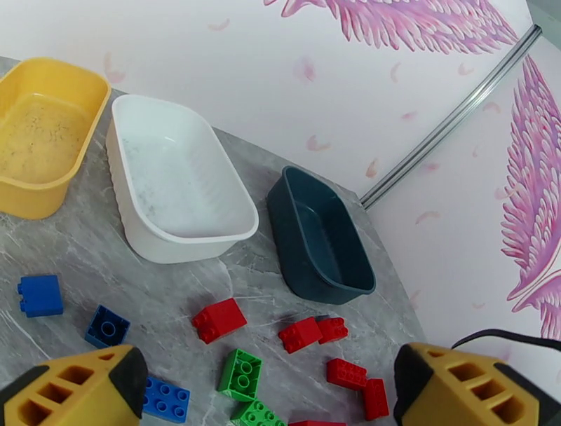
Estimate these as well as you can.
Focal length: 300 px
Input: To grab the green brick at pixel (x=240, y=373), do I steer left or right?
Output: To bring the tool in line with the green brick at pixel (x=240, y=373), nudge it left.
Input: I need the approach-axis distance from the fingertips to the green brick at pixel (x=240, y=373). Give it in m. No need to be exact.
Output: The forward distance from the fingertips along the gripper's axis to the green brick at pixel (x=240, y=373) is 0.10 m.
